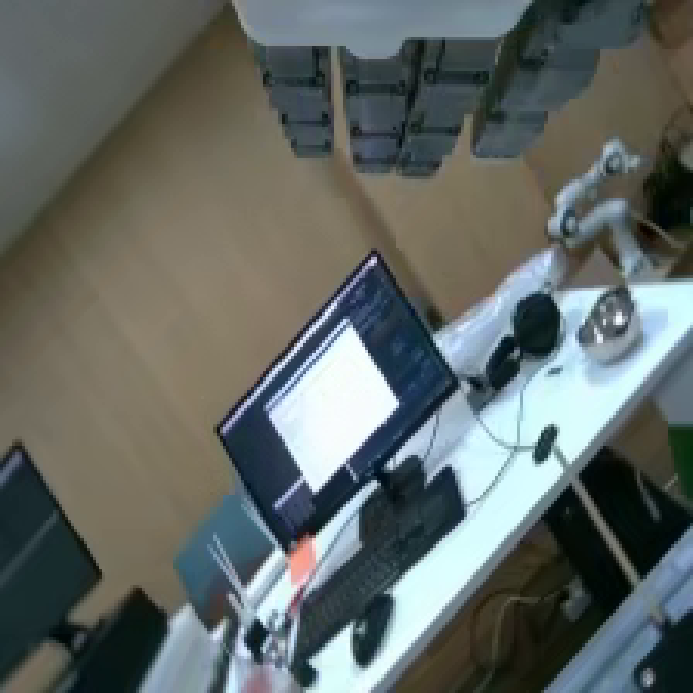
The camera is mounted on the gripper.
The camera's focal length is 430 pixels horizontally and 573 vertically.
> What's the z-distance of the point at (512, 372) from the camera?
100.8 centimetres
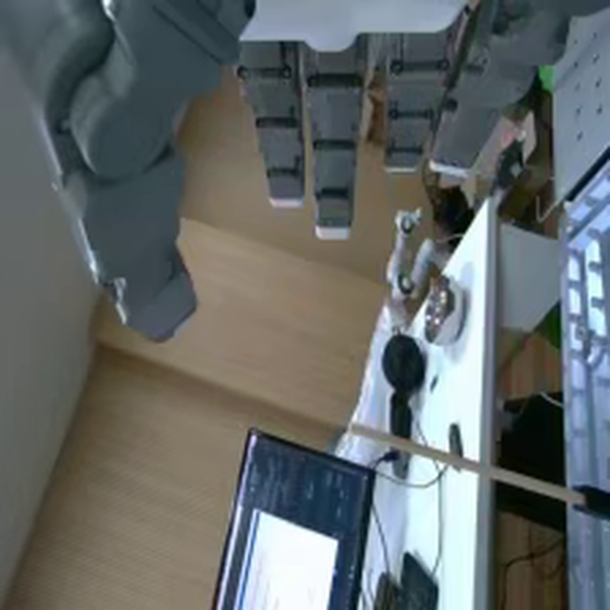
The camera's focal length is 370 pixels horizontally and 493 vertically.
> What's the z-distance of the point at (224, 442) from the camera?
260.2 centimetres
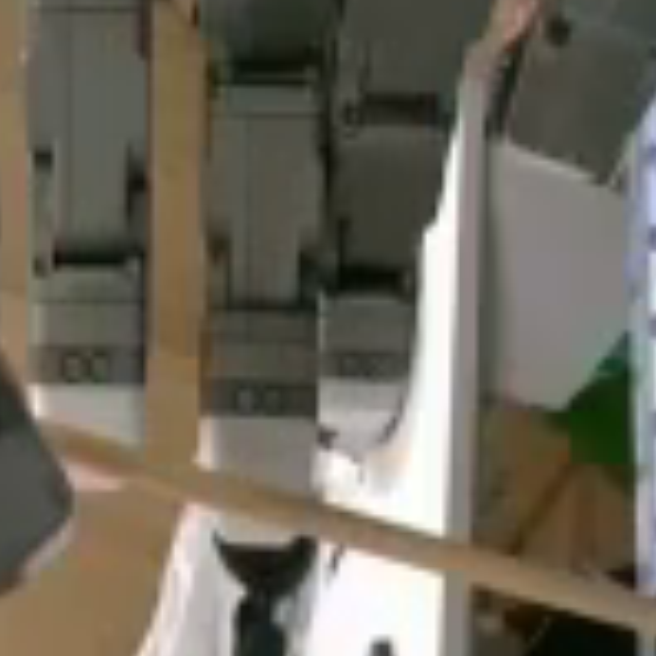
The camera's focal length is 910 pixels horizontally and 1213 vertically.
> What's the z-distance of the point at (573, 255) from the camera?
71.5 centimetres
